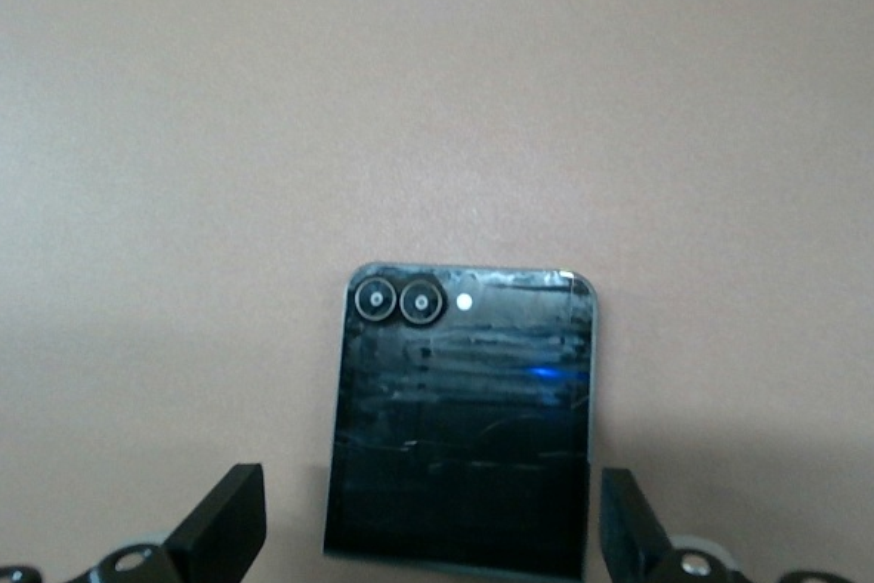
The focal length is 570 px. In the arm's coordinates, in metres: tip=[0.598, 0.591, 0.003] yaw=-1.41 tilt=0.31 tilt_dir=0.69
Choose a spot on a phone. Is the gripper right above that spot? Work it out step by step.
Phone: at (460, 463)
Where the gripper would land: (437, 481)
Error right in the picture ≈ 0.007 m
Error up in the picture ≈ 0.005 m
Picture right, in the arm's axes = (cos(yaw), sin(yaw)) = (cos(-1.41), sin(-1.41)) = (0.160, -0.987)
Picture up, in the arm's axes = (-sin(yaw), cos(yaw)) = (0.987, 0.160)
Move = error right × picture right + error up × picture up = 0.007 × (0.160, -0.987) + 0.005 × (0.987, 0.160) = (0.006, -0.006) m
Target = tip + move = (0.598, 0.591) + (0.006, -0.006) = (0.604, 0.585) m
Length of the move = √(0.006² + (-0.006)²) = 0.008 m
Lined up (within 0.02 m)? 0.008 < 0.02, so yes
